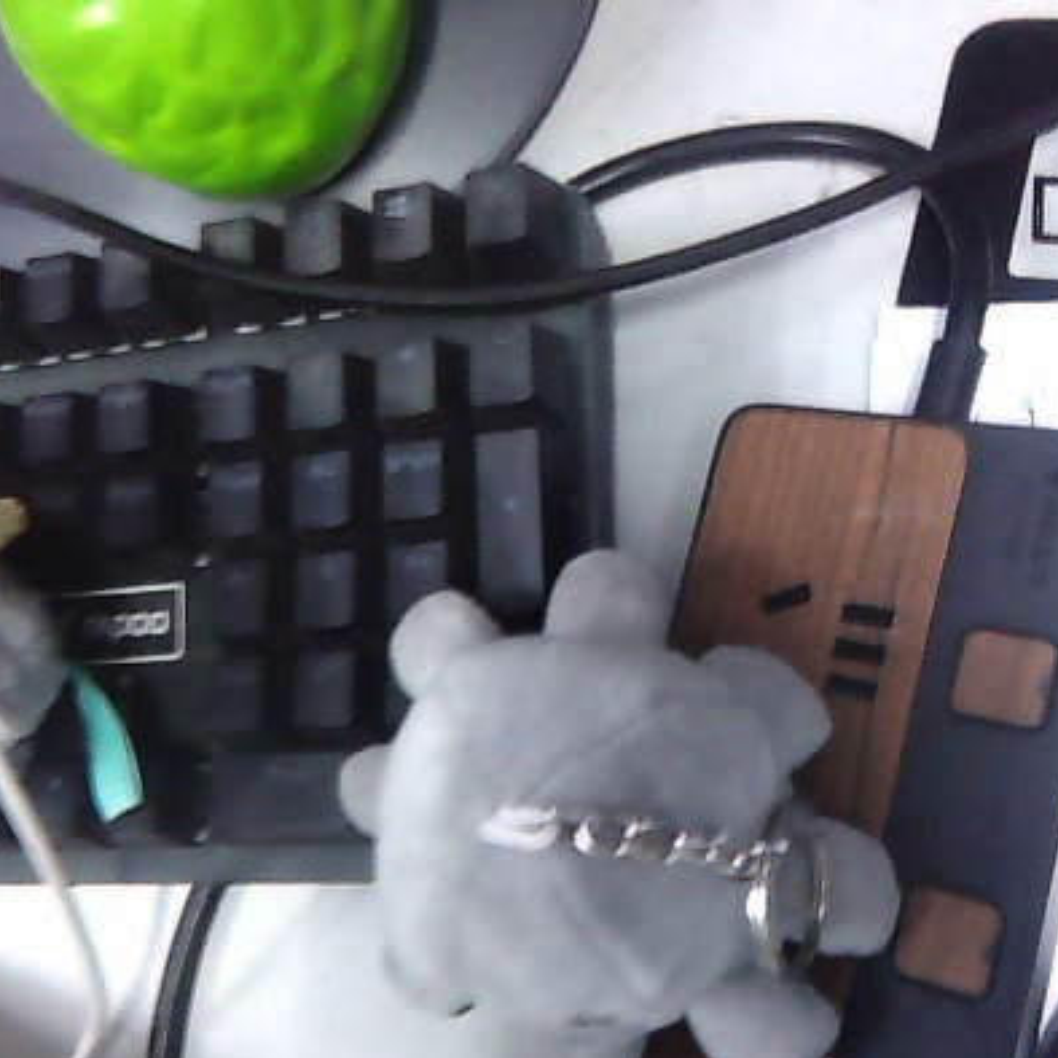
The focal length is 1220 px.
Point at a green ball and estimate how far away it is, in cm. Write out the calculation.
Position in the image: (216, 95)
Edge pixels: (46, 98), (390, 98)
Size in pixels = 390 − 46 = 344 px
True size ≈ 6.7 cm
Depth = focal length × true size / size in pixels = 1220 × 6.7 / 344 = 23.8 cm
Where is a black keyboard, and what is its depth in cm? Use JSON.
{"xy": [251, 476], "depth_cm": 23.8}
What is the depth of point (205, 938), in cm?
26.9
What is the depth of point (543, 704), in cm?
16.0
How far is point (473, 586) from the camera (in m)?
0.226
